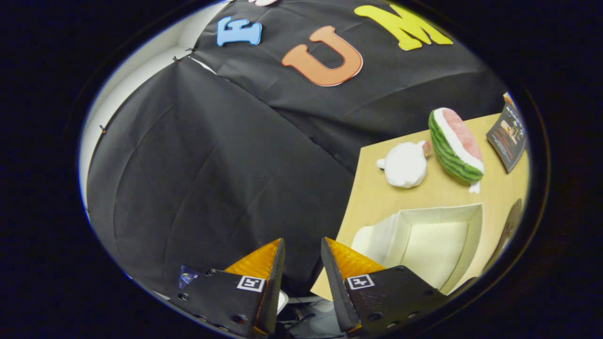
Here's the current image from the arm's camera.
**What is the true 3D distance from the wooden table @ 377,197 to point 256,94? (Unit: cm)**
86.7

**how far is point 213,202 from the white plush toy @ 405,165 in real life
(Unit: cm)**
83.7

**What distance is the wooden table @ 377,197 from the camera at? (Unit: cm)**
52.1

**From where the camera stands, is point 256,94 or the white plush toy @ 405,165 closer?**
white plush toy @ 405,165

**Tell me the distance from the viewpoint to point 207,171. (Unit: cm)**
64.3

